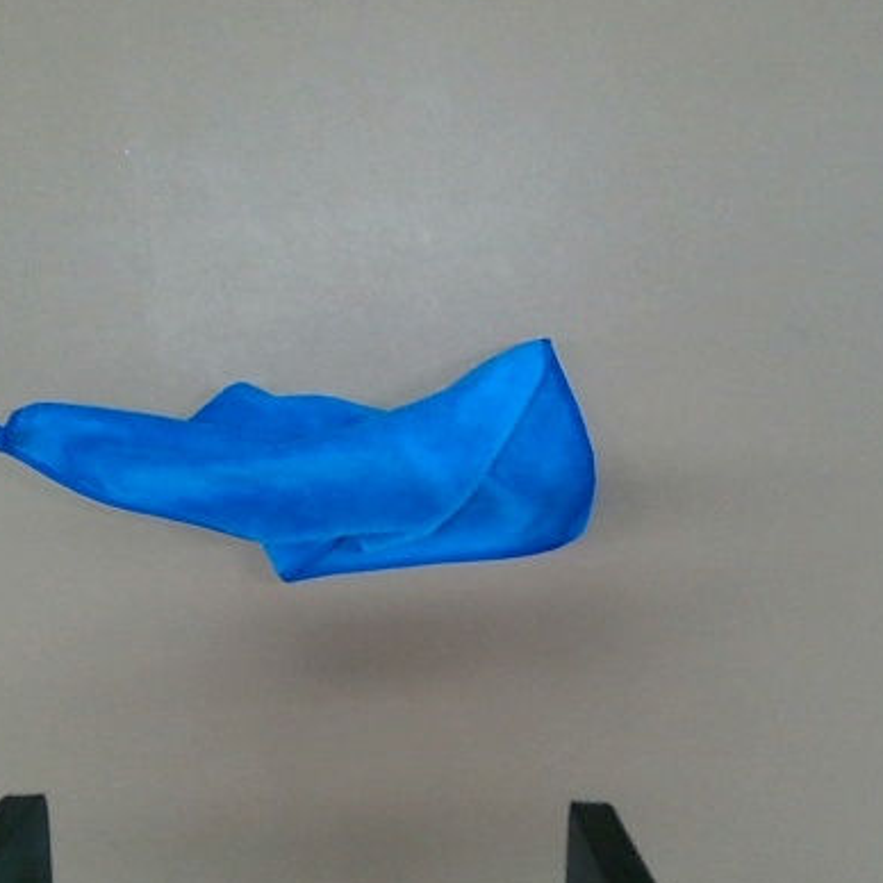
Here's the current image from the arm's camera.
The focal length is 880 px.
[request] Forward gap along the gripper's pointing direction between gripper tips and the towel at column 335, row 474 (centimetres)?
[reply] About 32.9 centimeters
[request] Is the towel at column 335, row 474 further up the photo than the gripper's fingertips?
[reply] Yes
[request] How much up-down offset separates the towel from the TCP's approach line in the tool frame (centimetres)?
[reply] Up by 3.6 centimeters
